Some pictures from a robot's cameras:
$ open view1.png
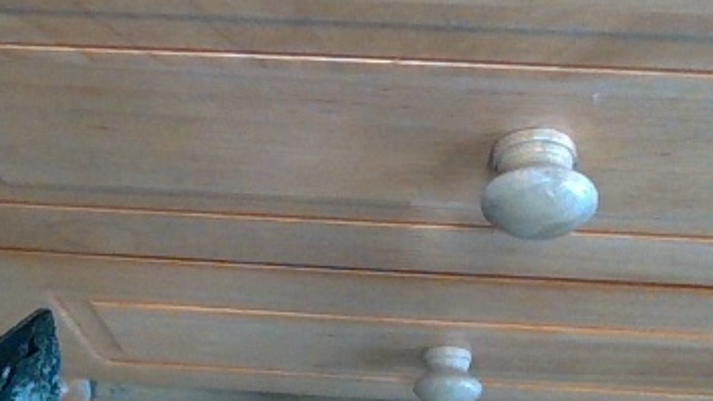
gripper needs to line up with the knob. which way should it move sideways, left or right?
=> Right.
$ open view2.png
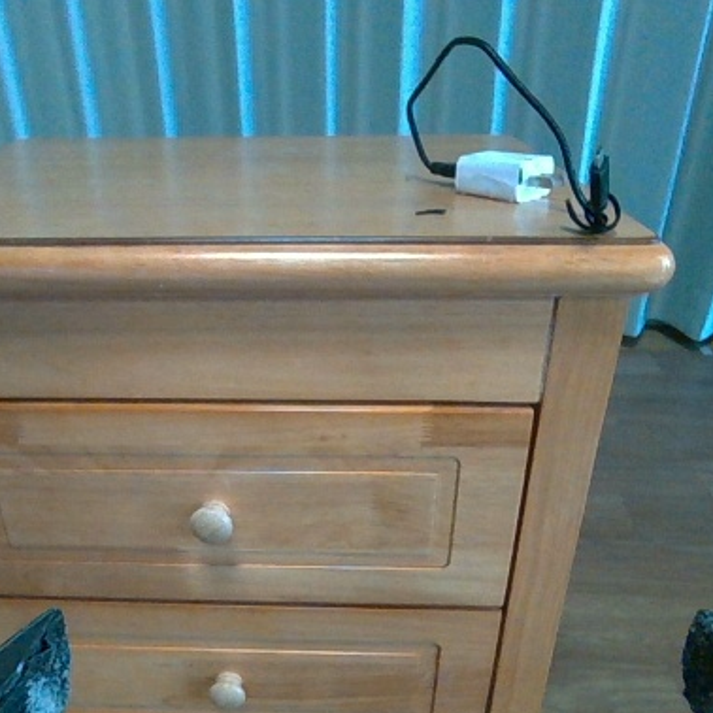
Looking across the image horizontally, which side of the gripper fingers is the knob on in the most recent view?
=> Left.
